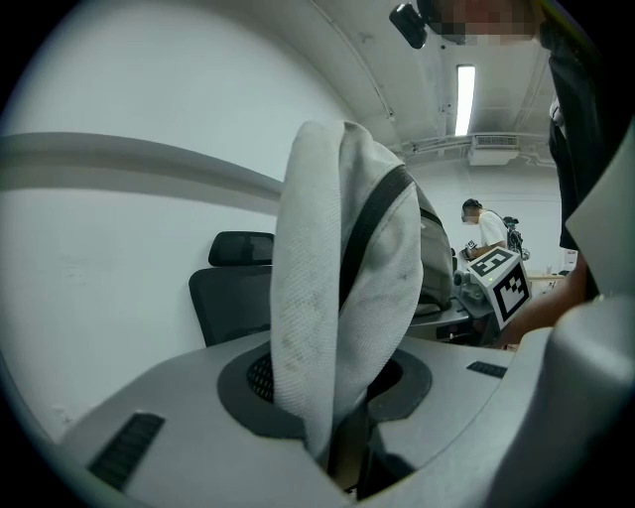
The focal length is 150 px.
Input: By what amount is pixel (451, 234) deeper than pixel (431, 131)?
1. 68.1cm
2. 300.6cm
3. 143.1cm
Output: 1
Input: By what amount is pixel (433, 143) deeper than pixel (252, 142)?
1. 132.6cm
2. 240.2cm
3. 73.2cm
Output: 1
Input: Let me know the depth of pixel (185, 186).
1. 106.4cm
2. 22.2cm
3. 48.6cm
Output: 3
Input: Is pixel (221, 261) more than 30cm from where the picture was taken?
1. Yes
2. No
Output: 1
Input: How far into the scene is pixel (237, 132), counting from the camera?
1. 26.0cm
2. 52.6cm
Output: 2
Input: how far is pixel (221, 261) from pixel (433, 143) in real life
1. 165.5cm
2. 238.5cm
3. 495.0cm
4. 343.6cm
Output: 4
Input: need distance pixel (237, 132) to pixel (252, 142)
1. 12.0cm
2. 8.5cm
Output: 2
